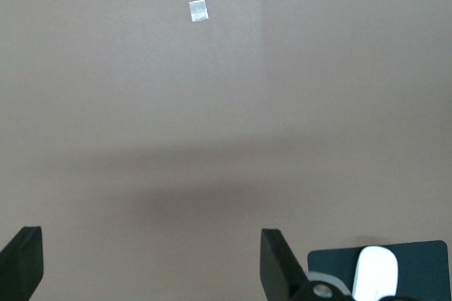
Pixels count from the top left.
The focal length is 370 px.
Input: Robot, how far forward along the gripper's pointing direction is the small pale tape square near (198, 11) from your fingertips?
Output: 15.6 inches
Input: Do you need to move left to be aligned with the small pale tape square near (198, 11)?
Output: No
